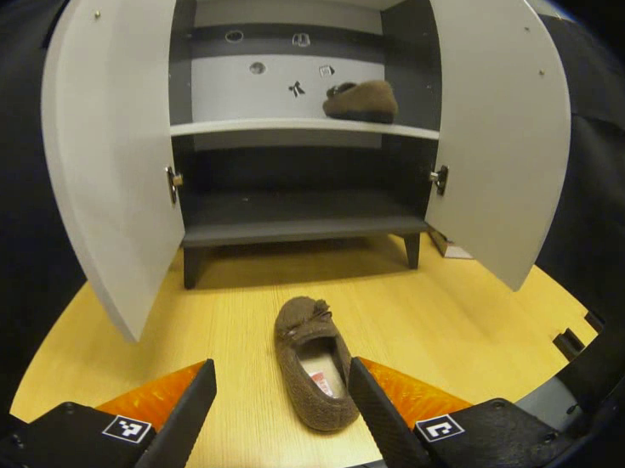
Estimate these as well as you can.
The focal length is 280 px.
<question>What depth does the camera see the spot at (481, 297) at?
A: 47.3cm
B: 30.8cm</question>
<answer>A: 47.3cm</answer>
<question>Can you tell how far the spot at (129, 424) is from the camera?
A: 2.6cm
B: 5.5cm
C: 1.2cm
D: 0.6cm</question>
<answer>B: 5.5cm</answer>
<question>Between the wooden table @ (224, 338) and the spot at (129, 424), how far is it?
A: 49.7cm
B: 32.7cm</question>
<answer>B: 32.7cm</answer>
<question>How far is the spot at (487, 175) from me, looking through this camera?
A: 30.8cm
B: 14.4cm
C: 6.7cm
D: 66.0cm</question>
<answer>A: 30.8cm</answer>
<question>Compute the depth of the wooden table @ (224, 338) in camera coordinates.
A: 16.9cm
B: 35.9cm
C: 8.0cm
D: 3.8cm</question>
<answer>B: 35.9cm</answer>
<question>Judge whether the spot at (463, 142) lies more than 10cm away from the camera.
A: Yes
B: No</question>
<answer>A: Yes</answer>
